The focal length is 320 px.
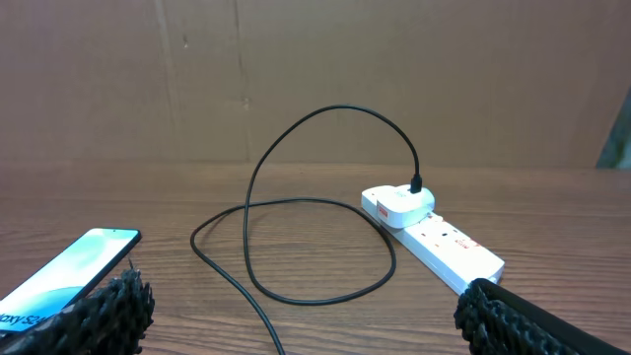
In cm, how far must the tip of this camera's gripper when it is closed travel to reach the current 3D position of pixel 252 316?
24.3

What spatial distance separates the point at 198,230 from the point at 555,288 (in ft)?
1.40

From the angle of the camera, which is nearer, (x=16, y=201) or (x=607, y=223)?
(x=607, y=223)

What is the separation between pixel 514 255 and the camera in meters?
0.38

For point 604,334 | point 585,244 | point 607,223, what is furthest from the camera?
point 607,223

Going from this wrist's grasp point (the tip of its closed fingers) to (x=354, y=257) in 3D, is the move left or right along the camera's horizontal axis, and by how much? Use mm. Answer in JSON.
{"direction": "right", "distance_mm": 50}

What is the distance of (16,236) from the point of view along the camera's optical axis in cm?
43.3

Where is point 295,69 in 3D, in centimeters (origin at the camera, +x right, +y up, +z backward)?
(-3.1, 19.0, -56.9)

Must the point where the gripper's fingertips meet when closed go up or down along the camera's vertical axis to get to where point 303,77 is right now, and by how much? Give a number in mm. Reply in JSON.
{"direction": "up", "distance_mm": 212}

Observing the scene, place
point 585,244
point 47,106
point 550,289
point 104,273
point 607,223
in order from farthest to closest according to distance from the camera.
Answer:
1. point 47,106
2. point 607,223
3. point 585,244
4. point 104,273
5. point 550,289

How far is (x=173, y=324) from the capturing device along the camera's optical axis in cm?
30.1

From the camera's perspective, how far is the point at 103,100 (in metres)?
0.62

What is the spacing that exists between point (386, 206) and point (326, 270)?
10.6cm

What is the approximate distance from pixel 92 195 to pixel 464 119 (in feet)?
2.17

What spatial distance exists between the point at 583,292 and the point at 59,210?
27.30 inches

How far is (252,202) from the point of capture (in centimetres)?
50.4

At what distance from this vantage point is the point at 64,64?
599 mm

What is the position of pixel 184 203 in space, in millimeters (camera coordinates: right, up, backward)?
(-202, -43, -505)

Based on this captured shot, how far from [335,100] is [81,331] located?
555 millimetres

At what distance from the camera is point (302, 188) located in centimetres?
54.2

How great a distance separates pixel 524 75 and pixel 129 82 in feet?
2.33

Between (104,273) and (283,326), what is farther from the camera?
(104,273)

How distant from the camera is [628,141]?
572 mm

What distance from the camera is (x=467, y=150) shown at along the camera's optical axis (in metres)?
0.60

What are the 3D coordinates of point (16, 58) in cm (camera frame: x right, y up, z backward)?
(-56.2, 22.4, -60.2)

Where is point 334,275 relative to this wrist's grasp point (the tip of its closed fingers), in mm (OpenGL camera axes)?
(25, -76, -261)

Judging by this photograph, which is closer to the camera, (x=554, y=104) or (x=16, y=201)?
(x=16, y=201)
